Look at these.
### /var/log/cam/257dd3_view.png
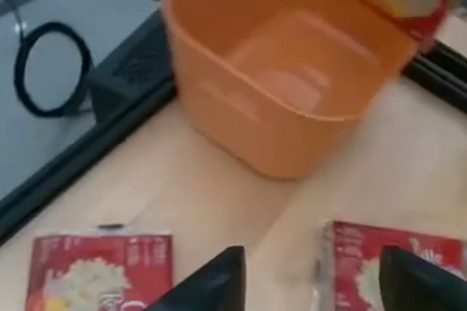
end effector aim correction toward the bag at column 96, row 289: 14.2 cm left, 11.5 cm down.
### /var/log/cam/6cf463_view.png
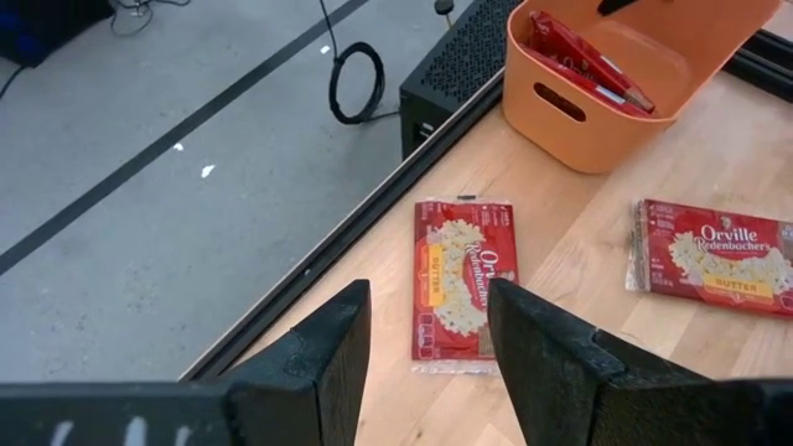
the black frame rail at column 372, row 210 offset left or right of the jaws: 4.0 cm left.
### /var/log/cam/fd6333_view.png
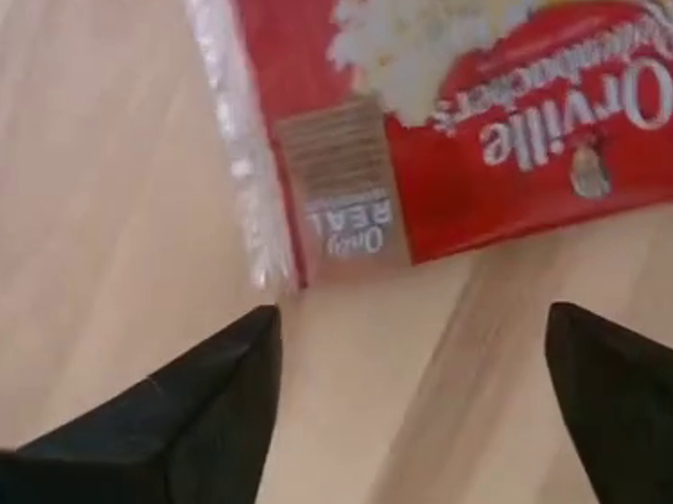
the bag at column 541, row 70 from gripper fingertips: 8.1 cm.
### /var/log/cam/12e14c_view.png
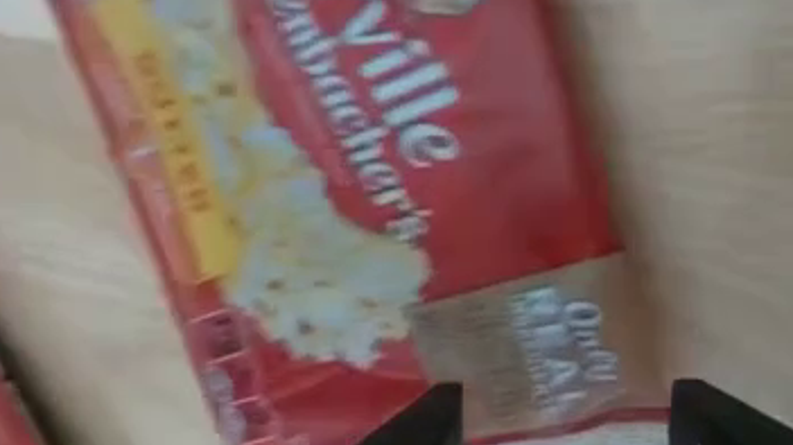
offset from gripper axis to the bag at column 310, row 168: 4.5 cm left, 2.8 cm up.
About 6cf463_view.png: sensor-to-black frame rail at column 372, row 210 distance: 42.2 cm.
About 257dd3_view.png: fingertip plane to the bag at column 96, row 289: 17.1 cm.
